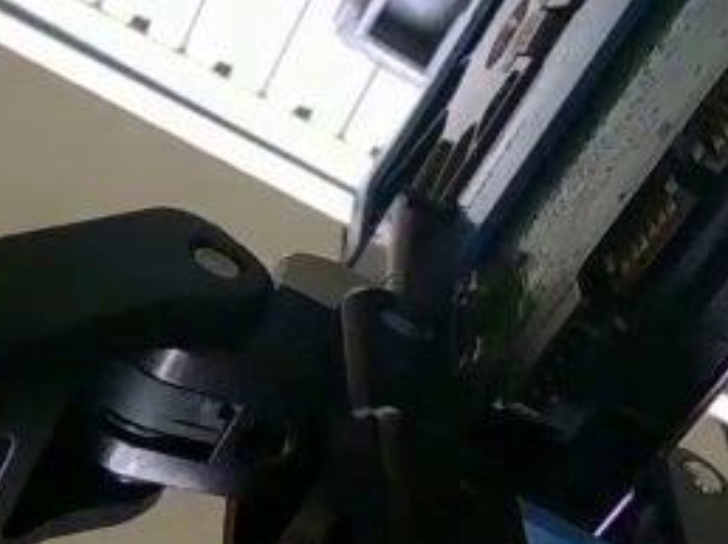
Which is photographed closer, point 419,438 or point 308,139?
point 419,438

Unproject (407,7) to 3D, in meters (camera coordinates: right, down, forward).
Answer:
(0.019, -0.112, 0.484)

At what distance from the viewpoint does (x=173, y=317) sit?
10.5 centimetres

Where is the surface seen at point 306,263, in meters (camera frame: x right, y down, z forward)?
(-0.007, -0.001, 0.135)

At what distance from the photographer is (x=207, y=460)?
0.11 meters

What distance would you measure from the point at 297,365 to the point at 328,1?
40.4 cm

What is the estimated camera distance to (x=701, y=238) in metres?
0.11

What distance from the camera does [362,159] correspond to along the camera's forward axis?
529 millimetres

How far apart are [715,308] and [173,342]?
56mm

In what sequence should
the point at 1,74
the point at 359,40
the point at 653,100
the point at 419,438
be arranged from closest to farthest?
the point at 419,438 → the point at 653,100 → the point at 359,40 → the point at 1,74

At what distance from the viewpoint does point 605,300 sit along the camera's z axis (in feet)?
0.39

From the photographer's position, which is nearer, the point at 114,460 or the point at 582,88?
the point at 114,460

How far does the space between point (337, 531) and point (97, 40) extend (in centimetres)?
45.5

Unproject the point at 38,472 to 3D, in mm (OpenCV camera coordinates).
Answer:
(-29, 18, 103)

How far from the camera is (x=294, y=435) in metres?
0.12

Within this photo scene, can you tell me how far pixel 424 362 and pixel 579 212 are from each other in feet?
0.08

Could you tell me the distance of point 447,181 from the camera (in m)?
0.17

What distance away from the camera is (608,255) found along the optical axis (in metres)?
0.12

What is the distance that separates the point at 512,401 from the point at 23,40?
1.474ft

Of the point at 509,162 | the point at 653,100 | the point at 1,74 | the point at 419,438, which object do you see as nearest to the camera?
the point at 419,438

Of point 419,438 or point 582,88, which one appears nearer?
point 419,438

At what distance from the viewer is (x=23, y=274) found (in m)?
0.10

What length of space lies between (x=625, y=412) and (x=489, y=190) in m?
0.04
